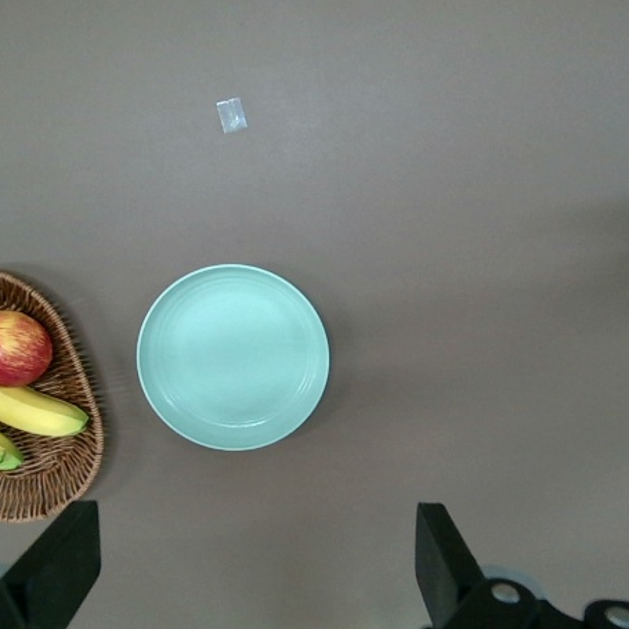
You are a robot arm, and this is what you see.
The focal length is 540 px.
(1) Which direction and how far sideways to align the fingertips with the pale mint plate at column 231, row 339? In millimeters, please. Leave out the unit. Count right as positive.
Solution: -56
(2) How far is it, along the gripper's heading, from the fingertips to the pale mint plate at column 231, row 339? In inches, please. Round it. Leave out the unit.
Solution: 16
